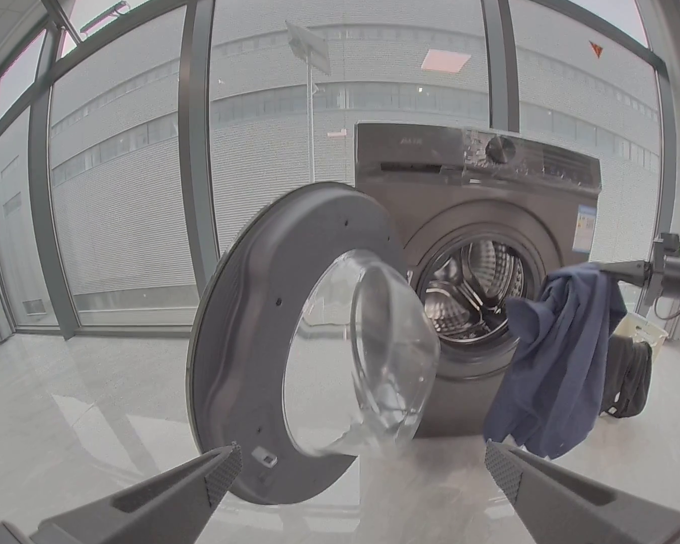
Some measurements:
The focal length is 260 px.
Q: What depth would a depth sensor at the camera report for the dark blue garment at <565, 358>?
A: ~30.1 centimeters
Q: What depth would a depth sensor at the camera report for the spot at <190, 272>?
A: ~134.2 centimeters
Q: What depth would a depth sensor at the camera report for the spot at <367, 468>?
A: ~59.1 centimeters
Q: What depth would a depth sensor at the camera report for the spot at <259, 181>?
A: ~128.0 centimeters
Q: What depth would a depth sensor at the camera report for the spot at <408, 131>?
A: ~48.3 centimeters
